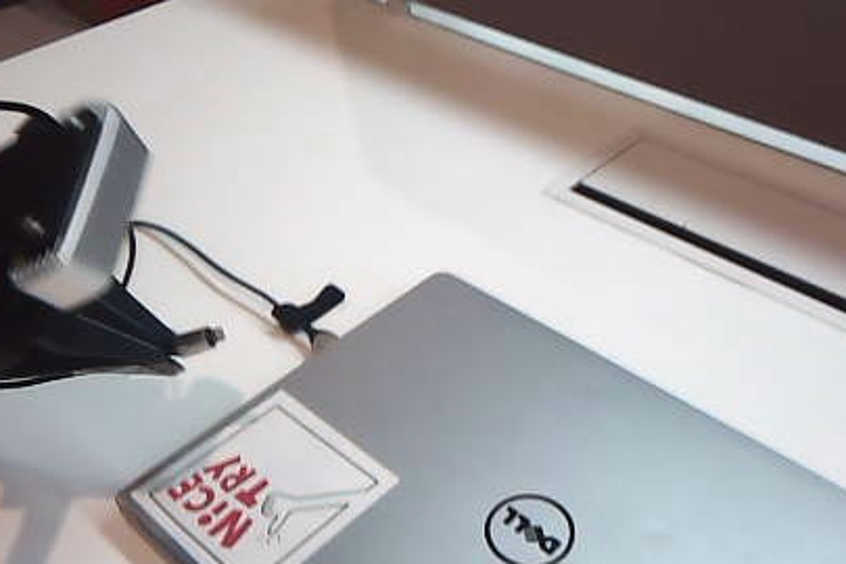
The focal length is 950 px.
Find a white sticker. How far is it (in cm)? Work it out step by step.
Position in the image: (278, 483)
Edges: (195, 549), (335, 433)
Span in the image = √((335 − 195)² + (549 − 433)²) = 182 px
True span ≈ 8.6 cm
Depth = focal length × true span / span in the image = 950 × 8.6 / 182 = 44.9 cm
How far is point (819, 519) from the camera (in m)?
0.43
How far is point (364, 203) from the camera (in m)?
0.67
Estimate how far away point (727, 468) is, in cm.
45.1
